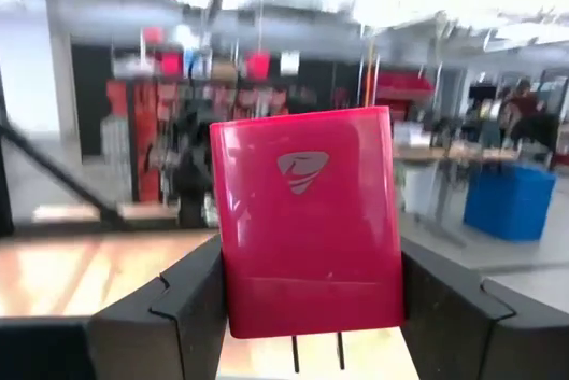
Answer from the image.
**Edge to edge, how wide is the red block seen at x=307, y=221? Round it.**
About 4 centimetres

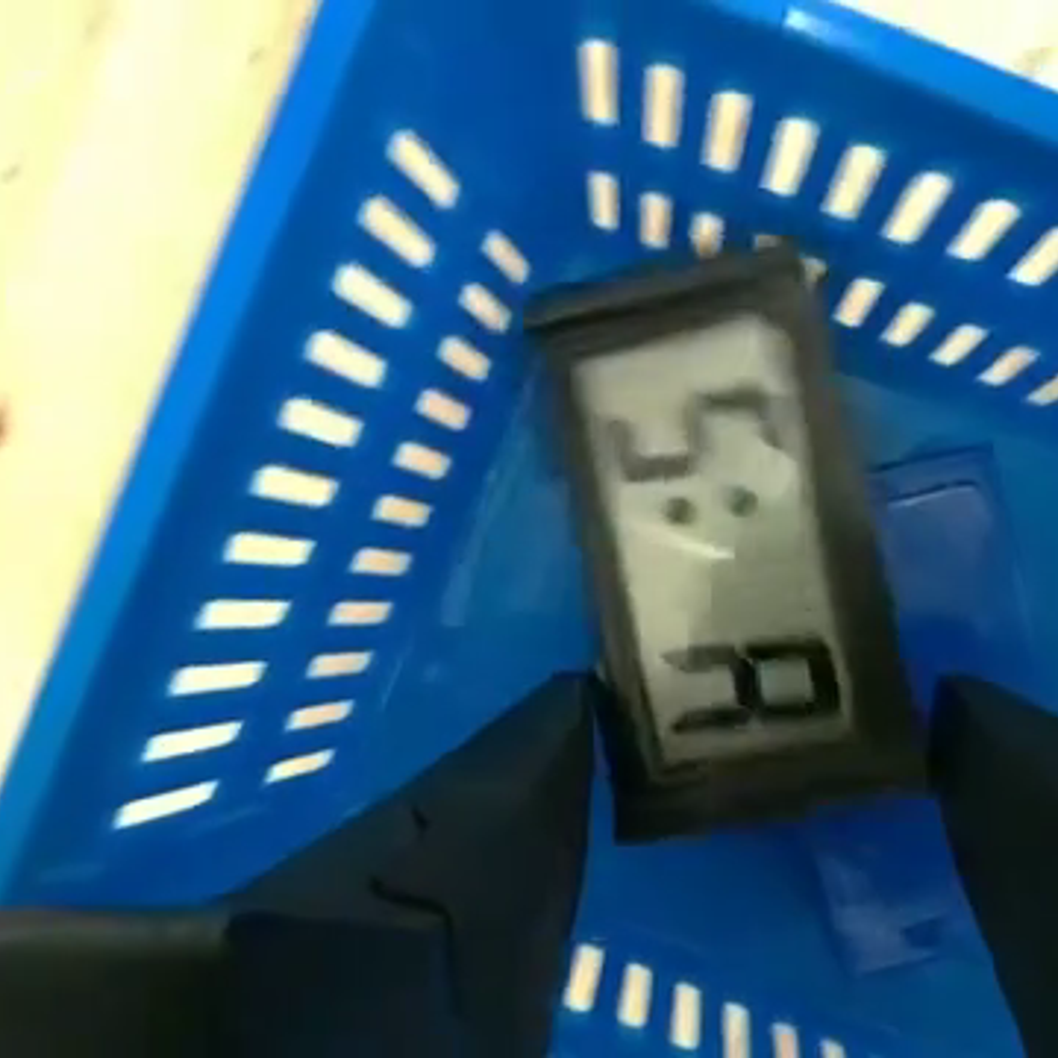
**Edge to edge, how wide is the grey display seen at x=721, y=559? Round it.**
About 3 centimetres

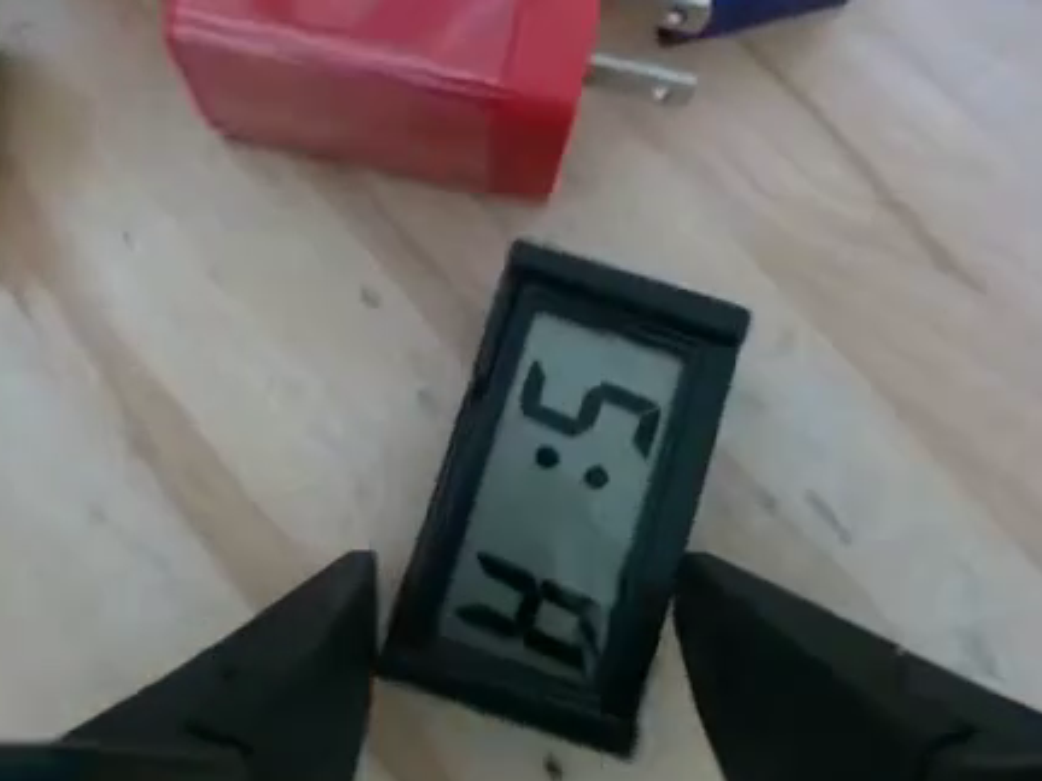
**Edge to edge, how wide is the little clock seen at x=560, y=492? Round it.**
About 3 centimetres

